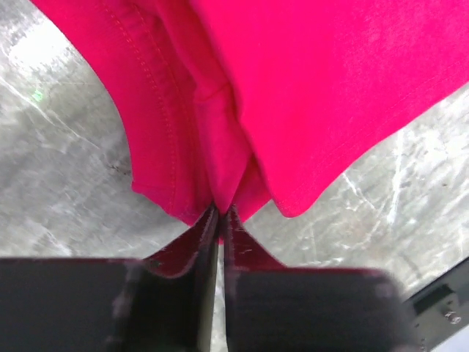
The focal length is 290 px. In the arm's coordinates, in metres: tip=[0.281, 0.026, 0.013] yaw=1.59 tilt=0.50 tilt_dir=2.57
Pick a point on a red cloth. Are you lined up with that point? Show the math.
Red cloth: at (248, 102)
Spot straight below the gripper: (218, 204)
Error right in the image: about 0.009 m
Error up in the image: about 0.058 m
Image right, in the arm's axes = (cos(yaw), sin(yaw)) = (cos(1.59), sin(1.59)) = (-0.019, 1.000)
Image up, in the arm's axes = (-sin(yaw), cos(yaw)) = (-1.000, -0.019)
Move = error right * image right + error up * image up = 0.009 * (-0.019, 1.000) + 0.058 * (-1.000, -0.019) = (-0.058, 0.008) m
Goal = tip + move = (0.281, 0.026) + (-0.058, 0.008) = (0.223, 0.034) m
Distance to move = sqrt((-0.058)^2 + 0.008^2) = 0.059 m
Lined up (within 0.02 m)? 0.059 >= 0.02, so no
